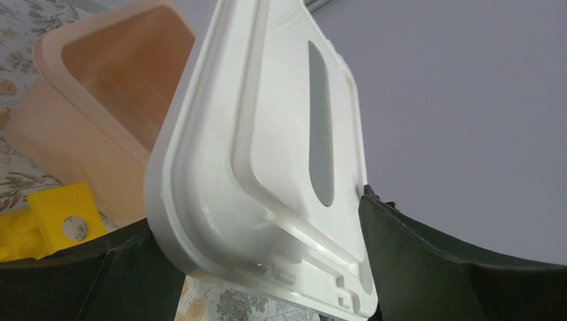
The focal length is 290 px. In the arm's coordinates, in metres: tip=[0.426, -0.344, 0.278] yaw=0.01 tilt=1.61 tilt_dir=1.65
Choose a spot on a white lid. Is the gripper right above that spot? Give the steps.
White lid: pixel (257, 160)
Spot straight below the gripper: (280, 199)
Error right in the image ≈ -0.030 m
Error up in the image ≈ -0.001 m
Image right, in the arm's axes = (cos(yaw), sin(yaw)) = (cos(0.01), sin(0.01)) = (1.000, 0.010)
Image up, in the arm's axes = (-sin(yaw), cos(yaw)) = (-0.010, 1.000)
Move = error right × image right + error up × image up = -0.030 × (1.000, 0.010) + (-0.001) × (-0.010, 1.000) = (-0.030, -0.001) m
New position = tip + move = (0.426, -0.344) + (-0.030, -0.001) = (0.396, -0.345) m
Length of the move = √((-0.030)² + (-0.001)²) = 0.030 m
Lined up (within 0.02 m)? 0.030 ≥ 0.02, so no
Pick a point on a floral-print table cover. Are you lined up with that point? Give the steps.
Floral-print table cover: pixel (211, 301)
Spot straight below the gripper: (280, 199)
Error right in the image ≈ 0.225 m, ignoring height (the point only appears left of the landing spot because of the viewpoint)
Error up in the image ≈ 0.062 m, ignoring height (the point only appears below the landing spot because of the viewpoint)
Image right, in the arm's axes = (cos(yaw), sin(yaw)) = (cos(0.01), sin(0.01)) = (1.000, 0.010)
Image up, in the arm's axes = (-sin(yaw), cos(yaw)) = (-0.010, 1.000)
Move = error right × image right + error up × image up = 0.225 × (1.000, 0.010) + 0.062 × (-0.010, 1.000) = (0.224, 0.064) m
New position = tip + move = (0.426, -0.344) + (0.224, 0.064) = (0.650, -0.280) m
Length of the move = √(0.224² + 0.064²) = 0.233 m
Lined up (within 0.02 m)? 0.233 ≥ 0.02, so no
